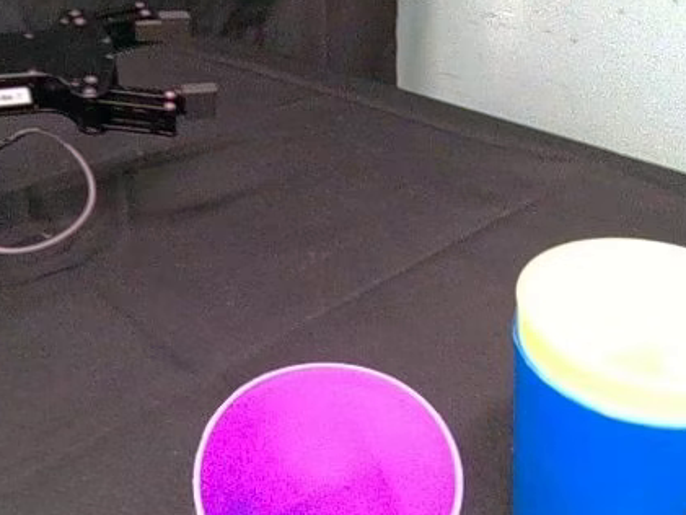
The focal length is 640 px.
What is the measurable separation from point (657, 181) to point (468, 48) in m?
0.509

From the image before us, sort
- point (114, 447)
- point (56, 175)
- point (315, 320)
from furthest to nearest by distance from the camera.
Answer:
point (56, 175), point (315, 320), point (114, 447)

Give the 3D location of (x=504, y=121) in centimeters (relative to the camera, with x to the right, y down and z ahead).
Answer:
(12.8, -10.9, 53.8)

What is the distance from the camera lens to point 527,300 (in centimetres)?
17.1

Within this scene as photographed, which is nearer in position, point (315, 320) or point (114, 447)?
point (114, 447)

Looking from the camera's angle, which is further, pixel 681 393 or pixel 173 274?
pixel 173 274

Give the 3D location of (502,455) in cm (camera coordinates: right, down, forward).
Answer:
(6.1, 7.6, 24.7)

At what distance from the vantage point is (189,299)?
339 millimetres

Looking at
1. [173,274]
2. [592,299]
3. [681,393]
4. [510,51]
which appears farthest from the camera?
[510,51]

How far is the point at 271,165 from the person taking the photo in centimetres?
48.4

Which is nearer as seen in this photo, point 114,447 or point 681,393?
point 681,393

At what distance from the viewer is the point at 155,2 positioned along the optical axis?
78.8cm

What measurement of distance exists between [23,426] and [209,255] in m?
0.149

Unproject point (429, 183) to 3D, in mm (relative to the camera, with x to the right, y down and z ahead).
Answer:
(57, -50, 448)

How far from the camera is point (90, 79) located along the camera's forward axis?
1.109 feet

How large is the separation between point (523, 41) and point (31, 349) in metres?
0.704

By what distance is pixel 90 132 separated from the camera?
352mm

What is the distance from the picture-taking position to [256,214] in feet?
1.378

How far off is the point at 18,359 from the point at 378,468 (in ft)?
0.691

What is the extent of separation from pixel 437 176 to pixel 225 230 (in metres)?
0.153

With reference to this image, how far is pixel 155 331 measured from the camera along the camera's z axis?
1.036 ft

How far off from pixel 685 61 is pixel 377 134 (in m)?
0.360

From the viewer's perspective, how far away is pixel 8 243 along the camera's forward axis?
0.395 metres
